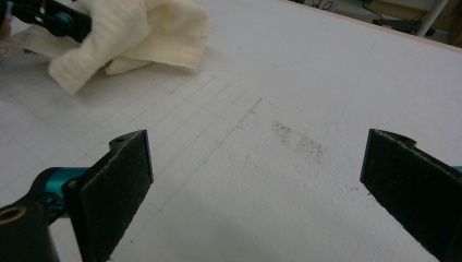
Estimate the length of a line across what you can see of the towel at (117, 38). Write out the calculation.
Real size: about 16.6 cm
Endpoints: (42, 54), (209, 19)
Apparent size = sqrt((209 - 42)^2 + (54 - 19)^2) = 171 px
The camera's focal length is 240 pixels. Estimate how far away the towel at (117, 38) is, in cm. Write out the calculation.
Depth = focal length * real size / apparent size = 240 * 16.6 / 171 = 23.3 cm
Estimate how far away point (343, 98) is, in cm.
24.6
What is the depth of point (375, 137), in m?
0.087
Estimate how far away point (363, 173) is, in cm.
9.3
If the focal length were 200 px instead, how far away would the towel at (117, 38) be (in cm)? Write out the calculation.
Depth = focal length * real size / apparent size = 200 * 16.6 / 171 = 19.4 cm
